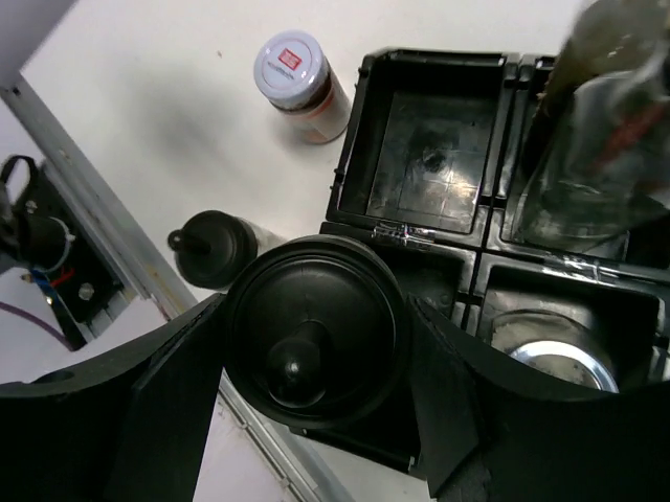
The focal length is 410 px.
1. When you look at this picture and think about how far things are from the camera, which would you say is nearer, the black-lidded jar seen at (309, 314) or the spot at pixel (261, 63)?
The black-lidded jar seen at (309, 314)
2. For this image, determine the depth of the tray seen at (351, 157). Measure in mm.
326 mm
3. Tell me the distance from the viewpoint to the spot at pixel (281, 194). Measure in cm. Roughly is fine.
42 cm
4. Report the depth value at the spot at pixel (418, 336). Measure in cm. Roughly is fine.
12 cm
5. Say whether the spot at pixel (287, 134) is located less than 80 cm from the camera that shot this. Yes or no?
Yes
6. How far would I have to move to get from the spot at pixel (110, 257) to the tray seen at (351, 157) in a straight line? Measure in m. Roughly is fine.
0.33 m
